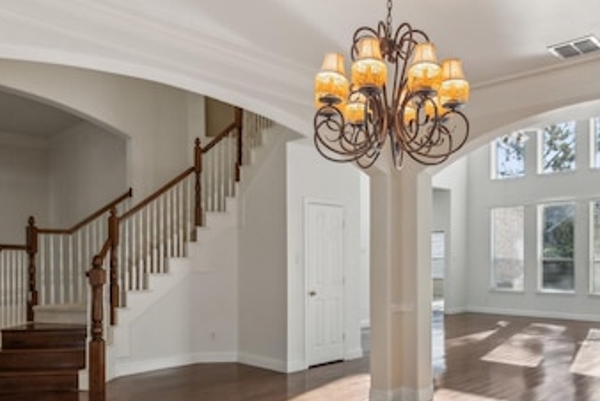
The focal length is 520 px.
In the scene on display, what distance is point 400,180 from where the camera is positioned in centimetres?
512

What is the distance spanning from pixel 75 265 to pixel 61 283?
521mm

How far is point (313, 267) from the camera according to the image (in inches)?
272

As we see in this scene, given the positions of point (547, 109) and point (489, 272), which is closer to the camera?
point (547, 109)

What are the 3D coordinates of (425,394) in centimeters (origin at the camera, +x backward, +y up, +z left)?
(-489, -194, -125)

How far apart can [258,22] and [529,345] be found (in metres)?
6.52

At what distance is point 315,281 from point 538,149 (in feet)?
23.7

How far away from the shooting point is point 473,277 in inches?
485

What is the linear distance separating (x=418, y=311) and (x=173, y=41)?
309 cm

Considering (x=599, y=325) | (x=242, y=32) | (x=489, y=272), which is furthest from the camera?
(x=489, y=272)

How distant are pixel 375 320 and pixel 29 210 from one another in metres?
7.73

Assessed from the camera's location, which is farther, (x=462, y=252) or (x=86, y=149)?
(x=462, y=252)

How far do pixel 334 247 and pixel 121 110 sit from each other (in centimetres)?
343

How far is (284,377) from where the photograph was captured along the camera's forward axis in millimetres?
6275

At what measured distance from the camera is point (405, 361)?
496 centimetres

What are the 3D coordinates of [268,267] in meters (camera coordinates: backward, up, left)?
(-7.00, -0.90, 0.37)

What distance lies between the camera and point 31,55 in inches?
137

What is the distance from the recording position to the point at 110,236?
6.71 meters

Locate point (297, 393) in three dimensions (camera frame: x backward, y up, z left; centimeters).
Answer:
(-552, -208, 2)

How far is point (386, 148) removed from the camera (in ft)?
16.2

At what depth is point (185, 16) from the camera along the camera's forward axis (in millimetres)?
3722

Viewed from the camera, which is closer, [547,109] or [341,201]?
[547,109]

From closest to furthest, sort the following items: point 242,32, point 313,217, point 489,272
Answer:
point 242,32
point 313,217
point 489,272
